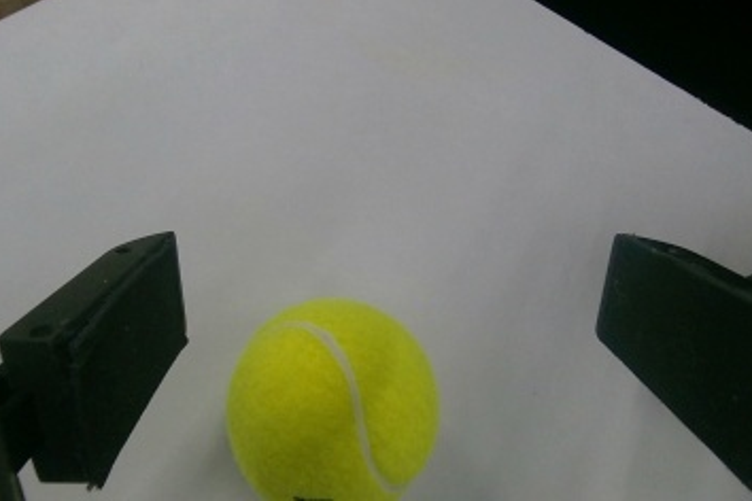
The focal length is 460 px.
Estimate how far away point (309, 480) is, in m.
0.12
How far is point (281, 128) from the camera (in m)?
0.23
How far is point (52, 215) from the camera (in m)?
0.19
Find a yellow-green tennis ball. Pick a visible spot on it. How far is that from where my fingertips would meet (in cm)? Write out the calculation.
Where the fingertips would meet: pixel (383, 254), depth: about 11.2 cm
Yellow-green tennis ball: pixel (334, 400), depth: about 11.9 cm
Ahead = object depth - fingertip depth = 11.9 - 11.2 = 0.7 cm
Right of the fingertips: about -1.2 cm
Down from the fingertips: about 3.8 cm
Total distance = sqrt(ahead^2 + right^2 + down^2) = sqrt(0.7^2 + (-1.2)^2 + 3.8^2) = 4.0 cm
